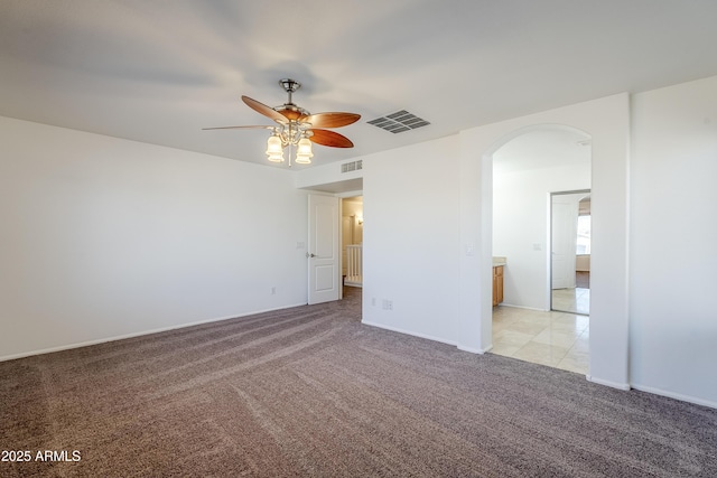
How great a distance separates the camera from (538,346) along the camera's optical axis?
3766mm

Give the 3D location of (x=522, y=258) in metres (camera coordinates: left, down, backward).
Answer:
(-3.17, 0.37, -5.88)

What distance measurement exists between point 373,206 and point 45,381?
13.5 feet

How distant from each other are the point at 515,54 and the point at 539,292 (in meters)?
4.75

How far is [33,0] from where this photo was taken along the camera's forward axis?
1.67m

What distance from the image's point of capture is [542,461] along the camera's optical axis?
6.03 feet

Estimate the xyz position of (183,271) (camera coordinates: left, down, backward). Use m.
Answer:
(2.64, 0.49, -4.57)

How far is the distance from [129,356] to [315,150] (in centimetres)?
345

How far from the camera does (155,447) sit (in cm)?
195

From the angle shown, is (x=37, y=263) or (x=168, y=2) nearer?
(x=168, y=2)

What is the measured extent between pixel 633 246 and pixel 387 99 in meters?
2.63

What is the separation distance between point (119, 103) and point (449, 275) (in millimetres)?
4038

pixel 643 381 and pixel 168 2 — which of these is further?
pixel 643 381

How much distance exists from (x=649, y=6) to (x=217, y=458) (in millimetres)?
3632

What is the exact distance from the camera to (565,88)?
264 centimetres

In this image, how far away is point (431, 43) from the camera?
6.61 ft

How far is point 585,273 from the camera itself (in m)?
9.55

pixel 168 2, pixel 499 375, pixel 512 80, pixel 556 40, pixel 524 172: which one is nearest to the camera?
pixel 168 2

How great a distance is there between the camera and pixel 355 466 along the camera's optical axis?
179 centimetres

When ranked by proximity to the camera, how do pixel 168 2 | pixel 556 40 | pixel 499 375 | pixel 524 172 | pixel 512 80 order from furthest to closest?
pixel 524 172 → pixel 499 375 → pixel 512 80 → pixel 556 40 → pixel 168 2

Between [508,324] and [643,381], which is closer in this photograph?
[643,381]

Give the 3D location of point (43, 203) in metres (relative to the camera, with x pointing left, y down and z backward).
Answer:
(3.67, -0.42, -3.53)

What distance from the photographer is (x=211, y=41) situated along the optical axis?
2004 millimetres
